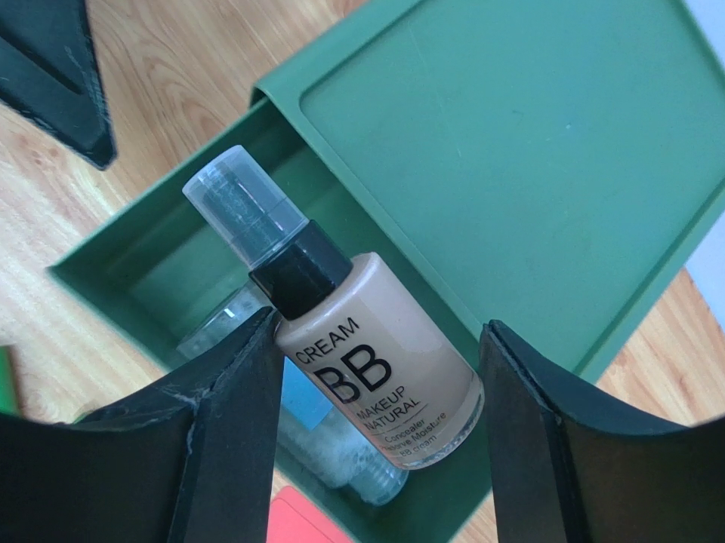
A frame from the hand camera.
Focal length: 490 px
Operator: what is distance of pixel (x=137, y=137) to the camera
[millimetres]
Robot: About 359 millimetres.
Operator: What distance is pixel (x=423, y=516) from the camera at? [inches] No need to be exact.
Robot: About 9 inches.
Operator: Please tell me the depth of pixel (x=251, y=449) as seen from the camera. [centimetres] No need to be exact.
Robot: About 10 centimetres.
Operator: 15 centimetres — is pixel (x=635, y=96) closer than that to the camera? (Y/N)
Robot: N.
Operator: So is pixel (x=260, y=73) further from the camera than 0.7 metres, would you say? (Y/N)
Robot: N.
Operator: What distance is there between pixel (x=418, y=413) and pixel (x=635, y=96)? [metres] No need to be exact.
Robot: About 0.20 metres.
